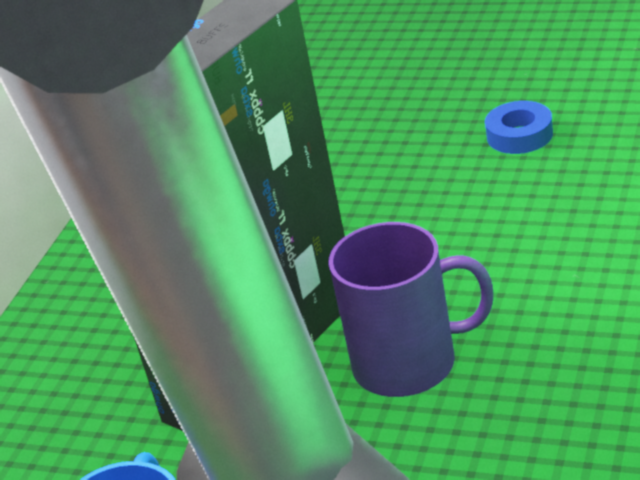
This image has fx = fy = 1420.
How wide do my fingers need to spread to hold the mug at 403,314 in cm? No need to be exact. Say it as you would aloud.

twelve centimetres

What's the distance from my viewpoint to the mug at 403,314 in cm? No need to be exact. Say it as you would aloud.

one hundred four centimetres

The roll of tape at 522,136 width in cm? No need to be exact. Say it as you would aloud.

six centimetres

Give me the range from the camera to the roll of tape at 522,136. I need it in cm. No need to be exact. Say it as you would aloud.

one hundred thirty-one centimetres

Report the point-to-point distance between the roll of tape at 522,136 and the mug at 403,314. I need it in cm. No need to be exact. Say it as you would aloud.

thirty-four centimetres

